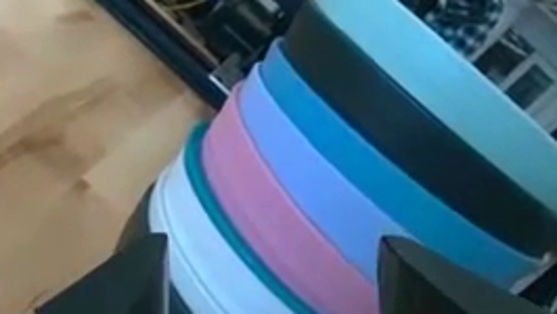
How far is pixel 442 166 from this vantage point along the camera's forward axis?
234mm

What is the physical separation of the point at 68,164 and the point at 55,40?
0.456 ft

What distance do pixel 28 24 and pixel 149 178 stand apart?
0.151m

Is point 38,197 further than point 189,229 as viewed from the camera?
Yes

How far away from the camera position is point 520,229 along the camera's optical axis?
246 millimetres

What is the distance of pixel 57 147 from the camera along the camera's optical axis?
1.316ft

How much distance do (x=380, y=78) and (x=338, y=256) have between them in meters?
0.066

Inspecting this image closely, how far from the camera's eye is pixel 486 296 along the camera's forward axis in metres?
0.084

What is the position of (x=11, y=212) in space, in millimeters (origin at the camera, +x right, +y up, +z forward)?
(-136, -28, 334)

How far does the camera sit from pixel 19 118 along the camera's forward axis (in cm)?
39.3

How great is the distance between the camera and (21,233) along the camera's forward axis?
0.330m

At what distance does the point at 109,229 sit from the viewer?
1.255 ft

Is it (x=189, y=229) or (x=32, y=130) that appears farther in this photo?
(x=32, y=130)

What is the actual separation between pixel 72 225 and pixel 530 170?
0.235 m

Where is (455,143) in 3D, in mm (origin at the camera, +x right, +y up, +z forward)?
(58, 5, 233)

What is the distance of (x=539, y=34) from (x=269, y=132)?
5400mm

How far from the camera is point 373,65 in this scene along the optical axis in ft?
0.770

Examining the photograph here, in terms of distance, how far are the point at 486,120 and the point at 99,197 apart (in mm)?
243

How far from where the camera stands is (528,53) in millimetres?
5228

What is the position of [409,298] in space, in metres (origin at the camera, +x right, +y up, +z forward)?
(0.017, -0.019, 0.095)
